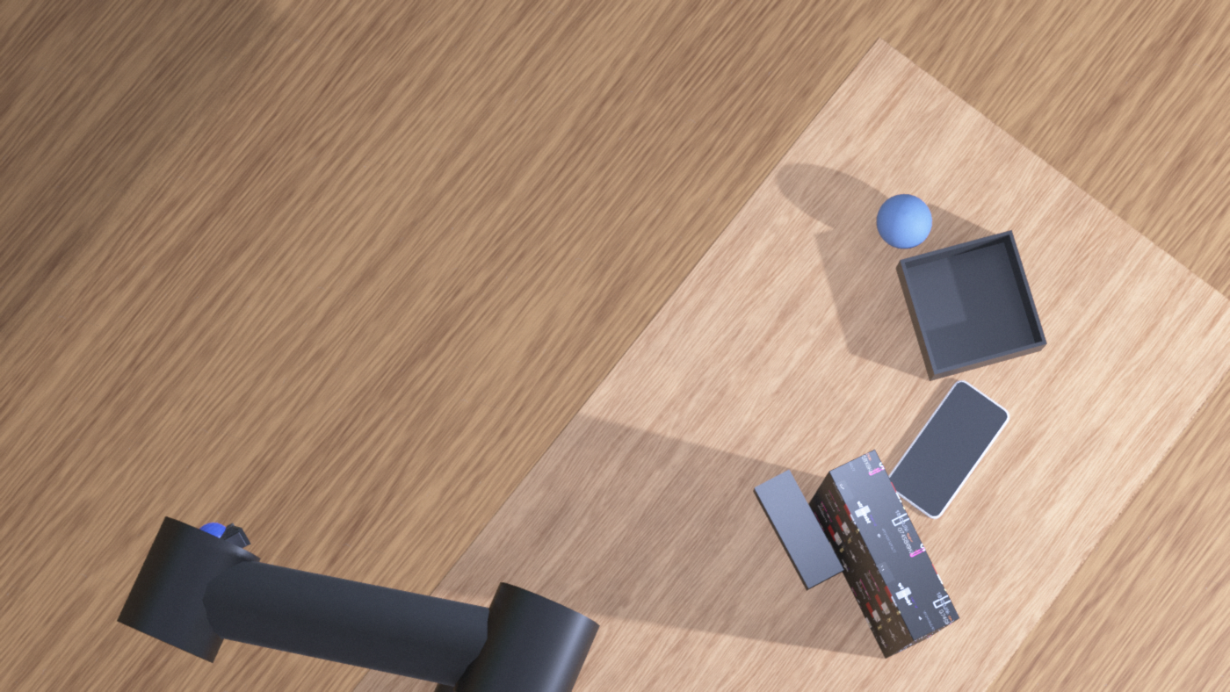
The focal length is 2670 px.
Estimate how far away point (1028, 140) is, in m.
4.23
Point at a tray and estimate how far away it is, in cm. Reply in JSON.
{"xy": [971, 305], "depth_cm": 322.2}
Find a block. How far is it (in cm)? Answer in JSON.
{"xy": [798, 529], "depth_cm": 314.2}
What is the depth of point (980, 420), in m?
3.19
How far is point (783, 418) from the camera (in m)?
3.20
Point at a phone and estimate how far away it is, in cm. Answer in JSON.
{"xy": [948, 449], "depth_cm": 318.4}
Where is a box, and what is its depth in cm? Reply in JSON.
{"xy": [881, 555], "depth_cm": 288.4}
